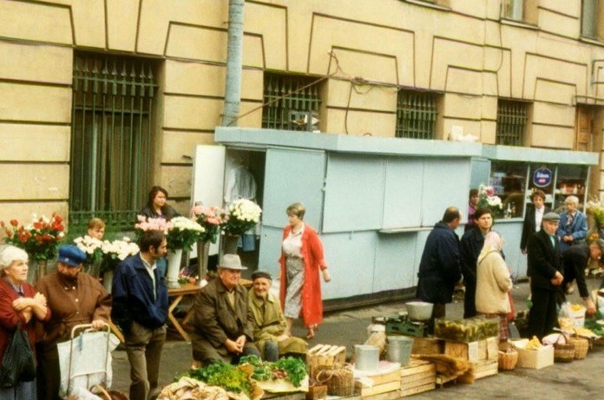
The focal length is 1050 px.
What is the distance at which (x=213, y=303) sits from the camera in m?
9.61

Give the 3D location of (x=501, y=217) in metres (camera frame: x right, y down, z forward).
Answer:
(3.48, 0.30, 18.68)

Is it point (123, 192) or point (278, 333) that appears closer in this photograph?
point (278, 333)

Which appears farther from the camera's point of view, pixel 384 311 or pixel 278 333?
pixel 384 311

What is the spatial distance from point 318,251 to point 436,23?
7771 mm

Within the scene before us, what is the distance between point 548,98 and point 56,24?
13.2 m

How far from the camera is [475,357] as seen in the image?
1156cm

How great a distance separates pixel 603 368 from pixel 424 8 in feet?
27.2

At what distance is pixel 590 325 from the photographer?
14.3 m

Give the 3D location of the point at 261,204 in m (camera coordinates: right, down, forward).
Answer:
(-0.56, 0.06, 14.54)

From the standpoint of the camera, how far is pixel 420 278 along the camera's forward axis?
13.4m

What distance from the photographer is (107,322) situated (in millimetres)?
8495

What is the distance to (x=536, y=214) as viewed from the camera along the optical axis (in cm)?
1935

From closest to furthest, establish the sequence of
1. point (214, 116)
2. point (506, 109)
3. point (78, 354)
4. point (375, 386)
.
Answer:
point (78, 354)
point (375, 386)
point (214, 116)
point (506, 109)

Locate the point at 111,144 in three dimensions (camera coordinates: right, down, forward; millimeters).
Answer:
(-2535, -740, 13918)

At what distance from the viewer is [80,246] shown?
11.1 m

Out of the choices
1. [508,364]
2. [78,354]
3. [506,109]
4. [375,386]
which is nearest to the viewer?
[78,354]

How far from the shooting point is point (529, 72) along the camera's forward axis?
22.3 m

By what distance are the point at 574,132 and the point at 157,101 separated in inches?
512

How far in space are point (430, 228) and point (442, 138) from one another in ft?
12.7

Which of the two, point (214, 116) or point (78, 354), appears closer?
point (78, 354)

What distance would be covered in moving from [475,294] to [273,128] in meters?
4.57

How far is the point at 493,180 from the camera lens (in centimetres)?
1891
